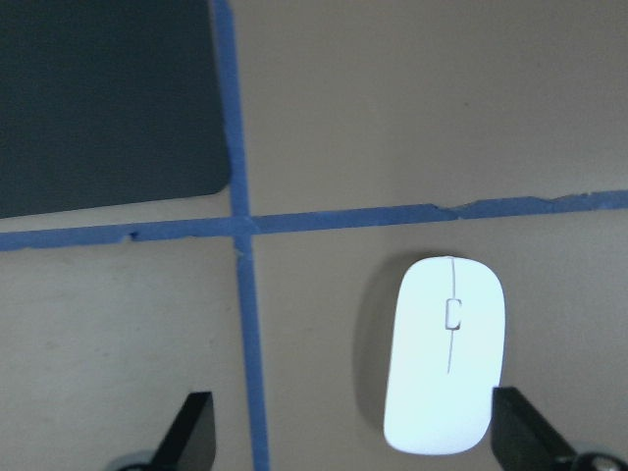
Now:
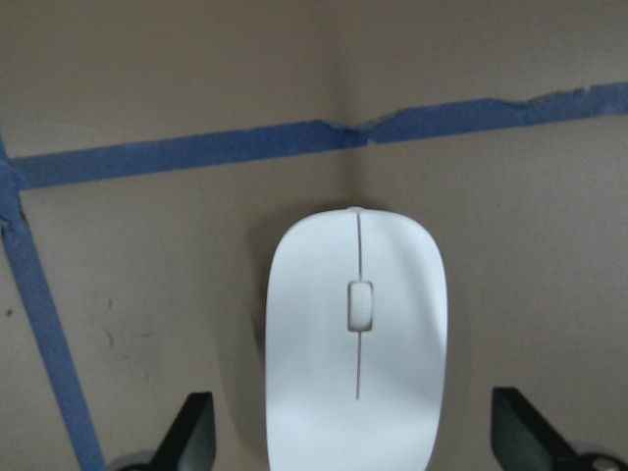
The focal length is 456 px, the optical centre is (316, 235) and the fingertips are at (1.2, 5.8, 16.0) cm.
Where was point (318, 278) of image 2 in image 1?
[428, 295]
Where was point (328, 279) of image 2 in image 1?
[434, 296]
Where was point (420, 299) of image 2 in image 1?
[489, 314]
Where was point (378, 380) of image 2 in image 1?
[461, 362]
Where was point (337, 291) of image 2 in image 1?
[439, 304]
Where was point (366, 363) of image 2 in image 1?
[455, 350]
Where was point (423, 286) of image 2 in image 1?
[491, 306]
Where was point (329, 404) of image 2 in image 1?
[429, 378]
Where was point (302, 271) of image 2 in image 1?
[418, 291]
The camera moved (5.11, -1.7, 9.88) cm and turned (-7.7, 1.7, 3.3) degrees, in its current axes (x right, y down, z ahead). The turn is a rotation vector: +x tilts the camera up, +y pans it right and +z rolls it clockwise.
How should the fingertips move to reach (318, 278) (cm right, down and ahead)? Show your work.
In image 1: (428, 295)
Lens distortion: small
With the camera's turn undone = (428, 295) rotated by (7.7, -1.7, -3.3) degrees = (414, 227)
Parallax in x = 414 - 318 = 96 px
Pixels from centre = 414 - 316 = 98 px
Depth = (focal length × move right - pixels from centre × move ahead) / parallax = (456 × 5.11 - 98 × 9.88) / 96 = (2330.16 - 968.24) / 96 = 1361.92 / 96 = 14.2 cm
Right of the camera = (x - centre x) × depth / focal length = (318 - 316) × 14.2 / 456 = 0.1 cm
Down from the camera = (y - centre y) × depth / focal length = (278 - 235) × 14.2 / 456 = 1.3 cm
From the fingertips = (right, down, depth) - fingertips = (0.1, 1.3, 14.2) - (1.2, 5.8, 16.0) = (-1.1, -4.5, -1.8) cm
If I closed now, would that point be between the fingertips? no
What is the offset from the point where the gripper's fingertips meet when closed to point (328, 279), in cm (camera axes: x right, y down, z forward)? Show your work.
In image 1: (434, 296)
Lens distortion: small
With the camera's turn undone = (434, 296) rotated by (7.7, -1.7, -3.3) degrees = (420, 228)
Parallax in x = 420 - 328 = 92 px
Pixels from centre = 420 - 316 = 104 px
Depth = (focal length × move right - pixels from centre × move ahead) / parallax = (456 × 5.11 - 104 × 9.88) / 92 = (2330.16 - 1027.52) / 92 = 1302.64 / 92 = 14.2 cm
Right of the camera = (x - centre x) × depth / focal length = (328 - 316) × 14.2 / 456 = 0.4 cm
Down from the camera = (y - centre y) × depth / focal length = (279 - 235) × 14.2 / 456 = 1.4 cm
From the fingertips = (right, down, depth) - fingertips = (0.4, 1.4, 14.2) - (1.2, 5.8, 16.0) = (-0.8, -4.4, -1.8) cm
If I closed now, would that point be between the fingertips? no
